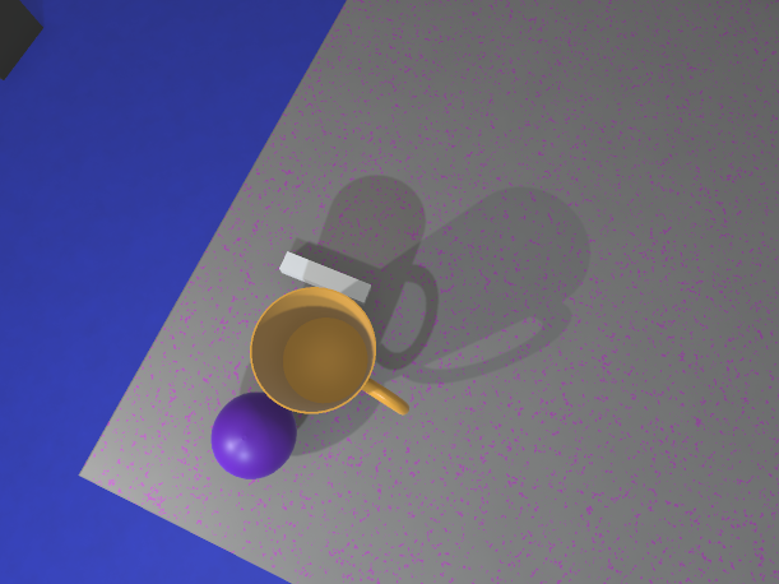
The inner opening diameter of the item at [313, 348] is 8.4 cm.
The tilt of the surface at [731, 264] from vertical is 90 degrees.
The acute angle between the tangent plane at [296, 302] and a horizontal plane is 89 degrees.
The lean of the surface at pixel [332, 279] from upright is 90 degrees.
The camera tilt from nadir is 13 degrees.
